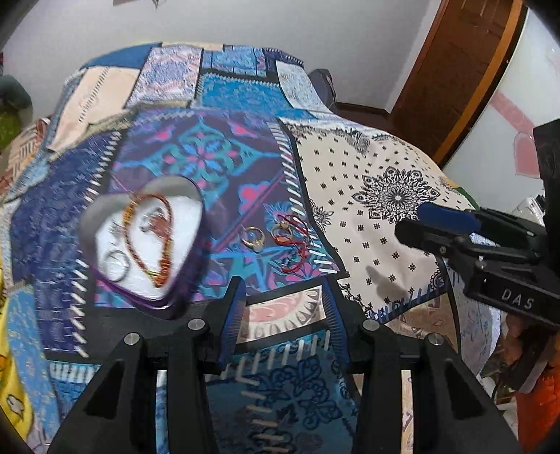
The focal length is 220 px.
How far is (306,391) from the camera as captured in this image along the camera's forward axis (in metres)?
0.115

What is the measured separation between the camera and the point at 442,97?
1.201 meters

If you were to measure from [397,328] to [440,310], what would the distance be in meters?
0.047

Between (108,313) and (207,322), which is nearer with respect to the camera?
(207,322)

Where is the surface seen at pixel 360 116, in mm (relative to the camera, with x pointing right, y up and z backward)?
(725, 1009, -1755)

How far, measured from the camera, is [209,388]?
0.101m

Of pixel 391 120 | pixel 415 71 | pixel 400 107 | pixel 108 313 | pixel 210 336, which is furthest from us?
pixel 391 120

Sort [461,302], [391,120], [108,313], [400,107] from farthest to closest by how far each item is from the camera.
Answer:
[391,120], [400,107], [461,302], [108,313]

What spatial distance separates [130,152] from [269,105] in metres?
0.357

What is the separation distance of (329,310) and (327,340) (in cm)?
5.7

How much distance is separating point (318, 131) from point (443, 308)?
258 mm

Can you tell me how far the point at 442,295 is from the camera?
0.528 feet

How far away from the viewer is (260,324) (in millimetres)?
142

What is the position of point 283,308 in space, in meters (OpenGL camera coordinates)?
(0.002, -0.058, -0.152)

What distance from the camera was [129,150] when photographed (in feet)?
0.621

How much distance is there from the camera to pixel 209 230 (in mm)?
176

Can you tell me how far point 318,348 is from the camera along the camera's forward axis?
13.5 cm

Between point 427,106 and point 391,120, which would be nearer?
point 427,106

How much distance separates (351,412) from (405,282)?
0.126 metres

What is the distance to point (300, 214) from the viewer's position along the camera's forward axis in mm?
219

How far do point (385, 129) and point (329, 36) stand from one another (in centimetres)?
99.7

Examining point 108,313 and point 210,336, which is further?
point 108,313

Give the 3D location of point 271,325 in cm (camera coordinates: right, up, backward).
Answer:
(-0.6, -6.7, -14.2)
